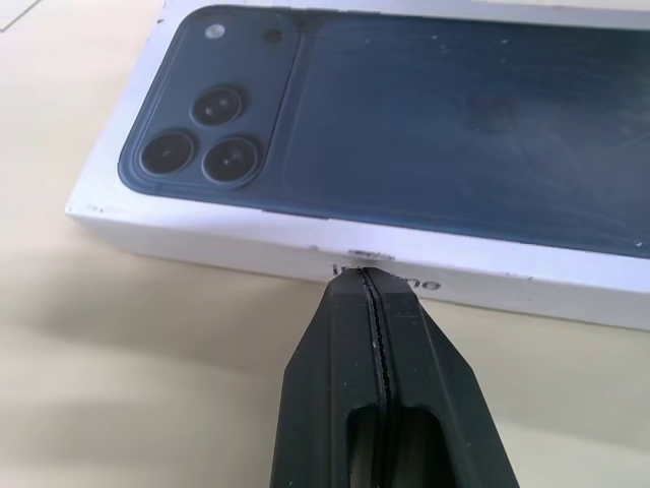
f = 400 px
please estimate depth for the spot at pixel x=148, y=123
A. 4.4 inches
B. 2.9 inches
A.
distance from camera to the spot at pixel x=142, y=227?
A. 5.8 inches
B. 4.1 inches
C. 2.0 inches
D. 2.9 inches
B.
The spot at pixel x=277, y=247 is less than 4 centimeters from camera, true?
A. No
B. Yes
A.
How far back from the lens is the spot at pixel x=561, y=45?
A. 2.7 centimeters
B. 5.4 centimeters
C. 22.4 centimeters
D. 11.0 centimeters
D.
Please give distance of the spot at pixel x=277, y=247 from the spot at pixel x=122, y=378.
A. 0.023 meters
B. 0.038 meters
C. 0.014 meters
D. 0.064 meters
D.
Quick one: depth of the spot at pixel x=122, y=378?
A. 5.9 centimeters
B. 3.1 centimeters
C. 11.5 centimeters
C.
